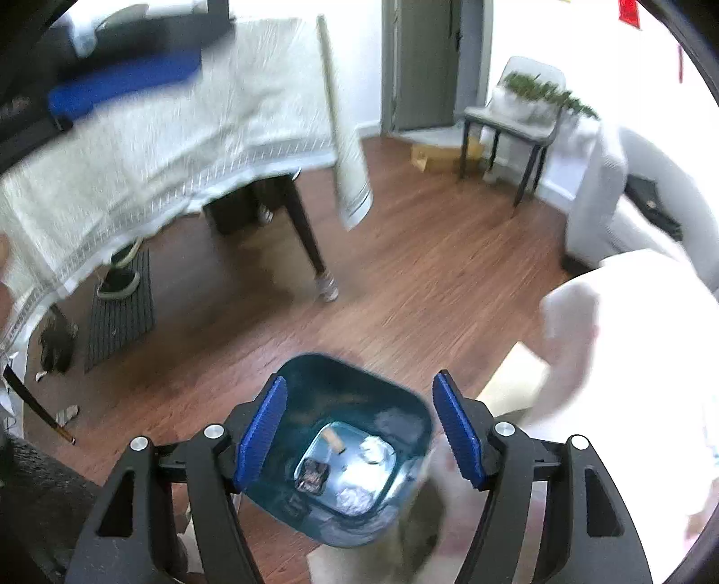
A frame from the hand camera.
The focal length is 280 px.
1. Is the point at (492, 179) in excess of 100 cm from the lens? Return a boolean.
True
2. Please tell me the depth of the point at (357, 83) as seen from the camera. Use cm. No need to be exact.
154
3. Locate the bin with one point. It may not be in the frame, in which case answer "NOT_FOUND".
(342, 453)
